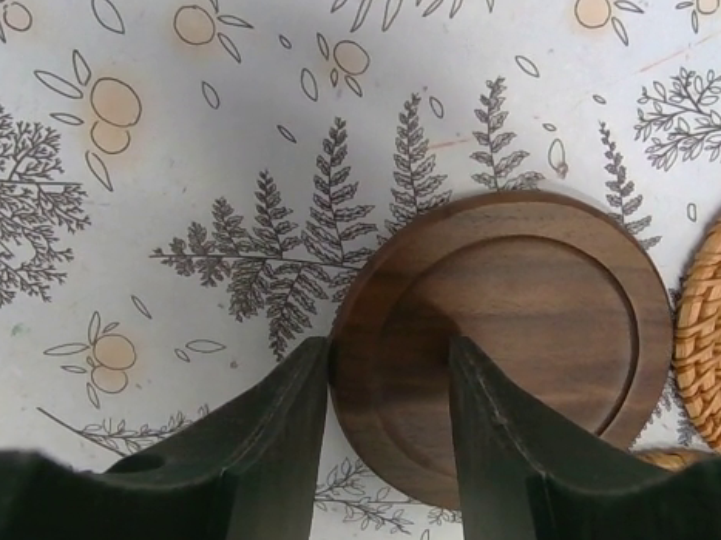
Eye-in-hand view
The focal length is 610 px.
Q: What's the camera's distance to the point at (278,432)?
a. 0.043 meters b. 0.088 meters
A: b.
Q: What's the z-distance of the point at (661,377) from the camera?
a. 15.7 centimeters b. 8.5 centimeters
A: a.
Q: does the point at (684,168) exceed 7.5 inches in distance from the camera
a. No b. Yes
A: a.
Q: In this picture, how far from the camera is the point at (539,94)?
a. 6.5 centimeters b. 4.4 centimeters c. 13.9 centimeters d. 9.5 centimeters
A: c.
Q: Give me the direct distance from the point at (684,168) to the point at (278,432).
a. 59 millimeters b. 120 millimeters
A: b.
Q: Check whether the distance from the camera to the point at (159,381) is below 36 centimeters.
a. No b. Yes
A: b.
